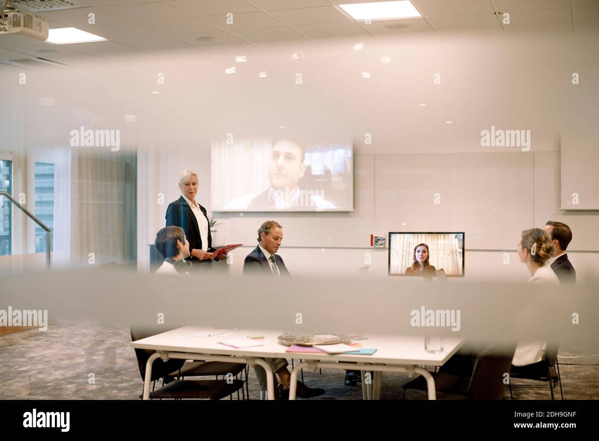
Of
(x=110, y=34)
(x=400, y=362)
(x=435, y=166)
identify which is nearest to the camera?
(x=400, y=362)

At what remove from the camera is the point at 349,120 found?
3.81m

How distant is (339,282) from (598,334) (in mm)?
1531

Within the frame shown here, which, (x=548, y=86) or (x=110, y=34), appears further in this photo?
(x=110, y=34)

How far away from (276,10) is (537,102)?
175 cm

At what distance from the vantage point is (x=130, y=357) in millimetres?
4844

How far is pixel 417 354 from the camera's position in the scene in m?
3.16

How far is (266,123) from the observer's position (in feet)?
12.9

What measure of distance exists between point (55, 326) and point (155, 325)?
0.75 m

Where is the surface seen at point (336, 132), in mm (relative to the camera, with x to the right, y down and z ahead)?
(225, -541, 3809)

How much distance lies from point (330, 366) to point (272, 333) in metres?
0.66

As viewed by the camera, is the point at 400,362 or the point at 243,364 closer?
the point at 400,362

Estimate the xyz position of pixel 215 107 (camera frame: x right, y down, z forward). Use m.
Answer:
(-0.54, -0.73, 4.02)

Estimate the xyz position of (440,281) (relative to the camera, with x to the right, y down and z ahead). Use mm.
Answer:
(826, 358, 3643)

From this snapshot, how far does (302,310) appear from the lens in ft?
12.7

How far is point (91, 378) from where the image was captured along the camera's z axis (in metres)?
4.55

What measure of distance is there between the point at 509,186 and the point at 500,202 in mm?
106

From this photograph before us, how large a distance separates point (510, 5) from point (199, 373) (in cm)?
289

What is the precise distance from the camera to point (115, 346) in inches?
177

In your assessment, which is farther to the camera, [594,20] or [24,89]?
[24,89]

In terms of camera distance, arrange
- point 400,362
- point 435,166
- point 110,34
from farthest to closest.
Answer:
point 110,34
point 435,166
point 400,362

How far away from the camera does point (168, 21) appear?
424 cm

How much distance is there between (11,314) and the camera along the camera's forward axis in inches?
170
